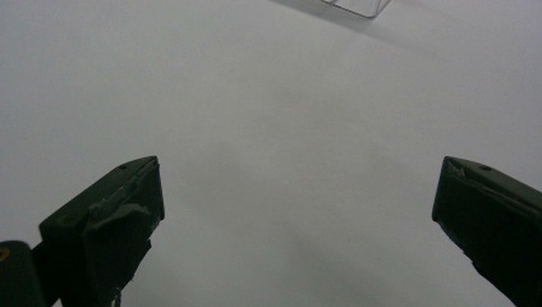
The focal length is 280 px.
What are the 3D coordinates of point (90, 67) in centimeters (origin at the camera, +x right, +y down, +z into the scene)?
(-15.8, -7.6, 24.2)

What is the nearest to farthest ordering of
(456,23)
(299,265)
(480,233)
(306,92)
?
(480,233), (299,265), (306,92), (456,23)

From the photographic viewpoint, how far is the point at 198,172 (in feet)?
0.614

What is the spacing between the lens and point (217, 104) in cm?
21.4

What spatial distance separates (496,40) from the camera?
0.234 meters

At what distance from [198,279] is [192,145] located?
0.291 ft

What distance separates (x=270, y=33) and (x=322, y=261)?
19.5 cm

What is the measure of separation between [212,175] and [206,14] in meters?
0.173

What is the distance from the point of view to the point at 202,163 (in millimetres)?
190

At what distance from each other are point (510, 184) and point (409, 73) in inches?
6.82

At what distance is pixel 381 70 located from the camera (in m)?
0.222

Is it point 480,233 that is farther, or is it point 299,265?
point 299,265

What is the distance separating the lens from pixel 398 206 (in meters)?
0.170

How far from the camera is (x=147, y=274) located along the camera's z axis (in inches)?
6.24

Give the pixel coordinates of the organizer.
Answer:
(357, 5)

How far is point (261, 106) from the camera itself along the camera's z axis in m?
0.211

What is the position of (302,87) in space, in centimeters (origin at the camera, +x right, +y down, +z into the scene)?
(2.5, -5.1, 21.8)

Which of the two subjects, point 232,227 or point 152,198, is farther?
point 232,227
